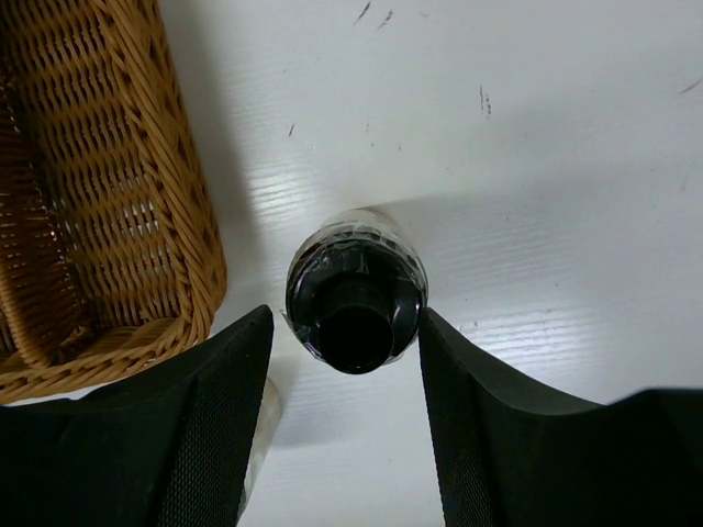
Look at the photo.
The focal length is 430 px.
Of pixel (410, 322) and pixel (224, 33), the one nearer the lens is pixel (410, 322).
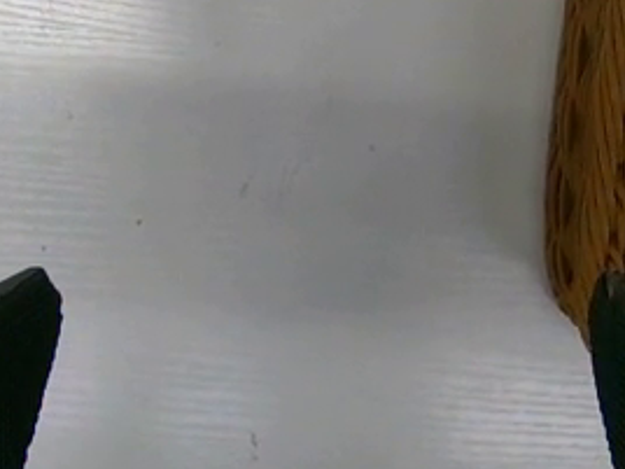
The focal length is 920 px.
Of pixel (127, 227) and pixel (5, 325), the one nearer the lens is pixel (5, 325).
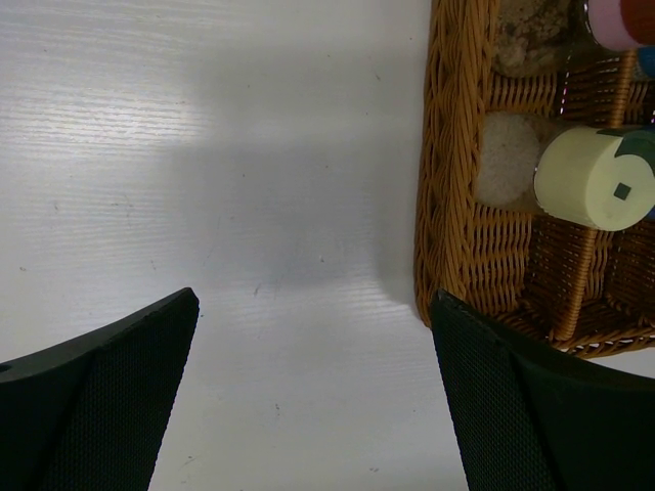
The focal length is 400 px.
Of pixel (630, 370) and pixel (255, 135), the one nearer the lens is pixel (255, 135).
